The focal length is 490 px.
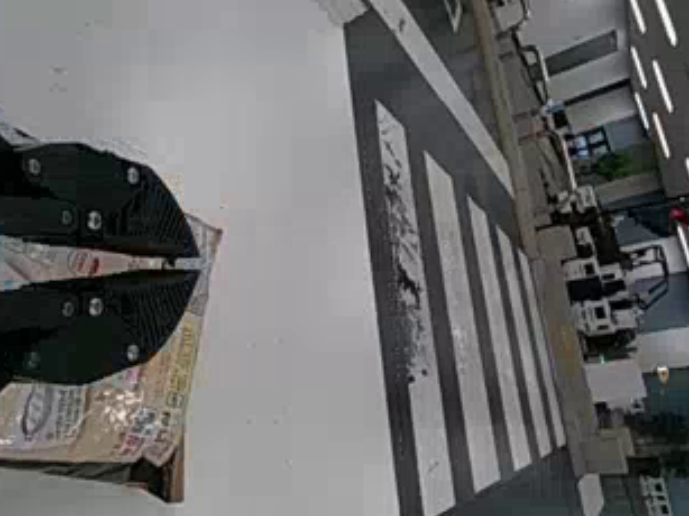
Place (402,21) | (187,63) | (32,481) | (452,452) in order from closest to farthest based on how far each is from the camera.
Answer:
(32,481), (187,63), (452,452), (402,21)

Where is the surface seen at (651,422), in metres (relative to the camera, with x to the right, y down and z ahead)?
(7.879, 4.240, 12.385)

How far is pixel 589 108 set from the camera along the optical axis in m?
13.671

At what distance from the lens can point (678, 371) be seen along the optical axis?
40.910 ft

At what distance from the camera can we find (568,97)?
13772 mm

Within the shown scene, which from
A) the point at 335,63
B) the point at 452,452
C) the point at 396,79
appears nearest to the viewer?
the point at 335,63

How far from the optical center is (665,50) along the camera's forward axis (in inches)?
346.17

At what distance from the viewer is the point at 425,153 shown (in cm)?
348.7

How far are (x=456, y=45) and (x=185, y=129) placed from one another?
5.819 metres

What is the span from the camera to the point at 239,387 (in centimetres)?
36.5

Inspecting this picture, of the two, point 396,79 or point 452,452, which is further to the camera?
point 396,79

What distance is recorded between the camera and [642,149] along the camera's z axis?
13132mm

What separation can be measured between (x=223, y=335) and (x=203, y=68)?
23.2 cm

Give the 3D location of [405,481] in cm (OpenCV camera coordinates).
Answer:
(26.3, 97.6, 211.6)

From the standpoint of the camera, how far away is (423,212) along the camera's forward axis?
3.152 meters

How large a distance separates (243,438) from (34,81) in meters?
0.269

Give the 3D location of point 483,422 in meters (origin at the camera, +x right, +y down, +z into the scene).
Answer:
(0.913, 1.087, 3.193)

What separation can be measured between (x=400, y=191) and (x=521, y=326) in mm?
2716

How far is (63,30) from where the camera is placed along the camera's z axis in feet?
1.019

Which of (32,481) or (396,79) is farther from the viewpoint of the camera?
(396,79)

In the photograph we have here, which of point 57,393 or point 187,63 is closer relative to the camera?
point 57,393

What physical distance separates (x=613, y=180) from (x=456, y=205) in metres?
11.906

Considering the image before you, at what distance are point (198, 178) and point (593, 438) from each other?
681.5 cm
